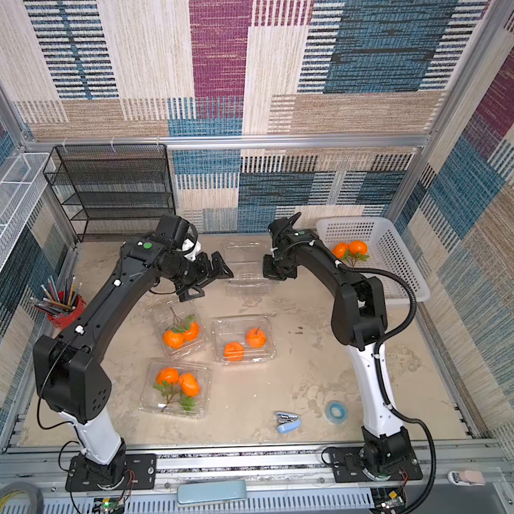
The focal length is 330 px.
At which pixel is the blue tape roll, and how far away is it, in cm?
(336, 413), 83.0 cm
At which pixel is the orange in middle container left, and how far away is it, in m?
(234, 351), 0.888 m
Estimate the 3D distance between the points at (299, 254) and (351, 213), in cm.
55.6
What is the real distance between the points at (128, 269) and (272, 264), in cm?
51.2
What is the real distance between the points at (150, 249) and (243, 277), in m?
0.56
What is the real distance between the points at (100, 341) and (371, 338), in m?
0.52
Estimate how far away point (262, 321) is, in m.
0.93
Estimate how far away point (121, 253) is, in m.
0.57
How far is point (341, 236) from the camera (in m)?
1.16
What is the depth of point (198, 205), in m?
1.17
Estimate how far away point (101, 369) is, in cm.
46.8
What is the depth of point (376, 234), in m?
1.16
